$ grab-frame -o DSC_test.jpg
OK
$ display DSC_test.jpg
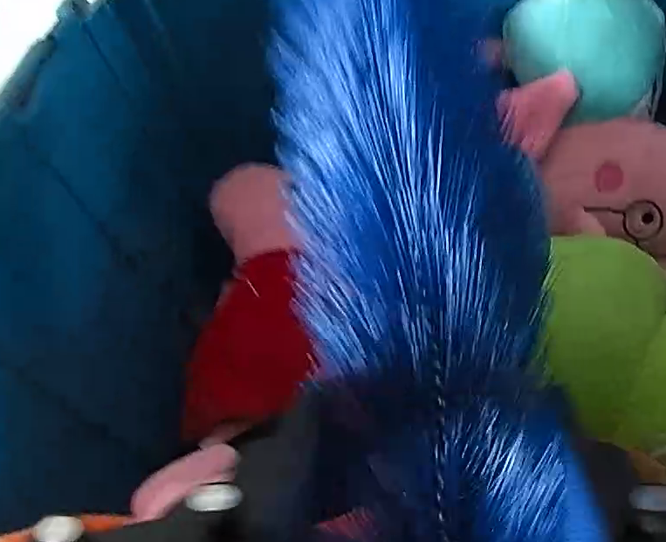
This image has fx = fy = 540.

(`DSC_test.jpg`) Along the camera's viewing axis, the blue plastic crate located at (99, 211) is 246 mm out.
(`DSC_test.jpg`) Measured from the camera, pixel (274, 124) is 379 mm away.
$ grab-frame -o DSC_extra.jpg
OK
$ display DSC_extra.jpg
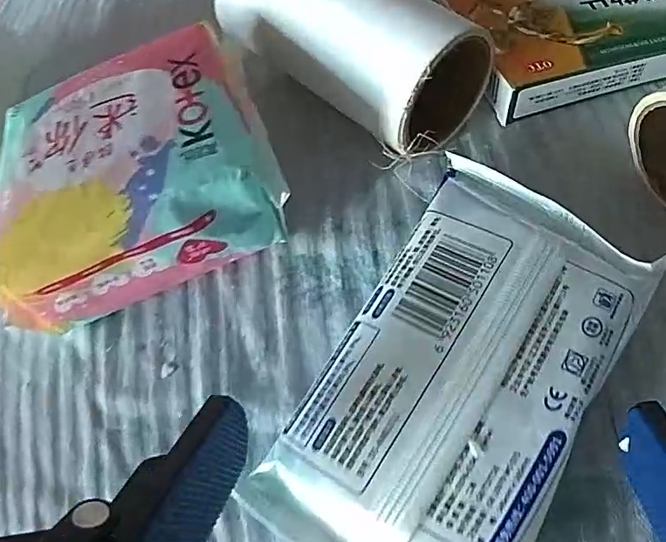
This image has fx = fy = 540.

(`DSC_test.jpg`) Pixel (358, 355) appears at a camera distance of 117 mm.
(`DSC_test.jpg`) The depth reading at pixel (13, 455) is 154 mm.
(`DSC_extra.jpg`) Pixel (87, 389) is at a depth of 154 mm.
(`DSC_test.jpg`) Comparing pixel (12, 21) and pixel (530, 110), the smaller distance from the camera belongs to pixel (530, 110).
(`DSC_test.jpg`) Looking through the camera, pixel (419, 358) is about 112 mm away.
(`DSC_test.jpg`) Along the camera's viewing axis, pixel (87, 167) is 243 mm out.
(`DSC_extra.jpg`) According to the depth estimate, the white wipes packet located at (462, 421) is 113 mm from the camera.
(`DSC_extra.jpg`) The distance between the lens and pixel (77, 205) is 125 mm.
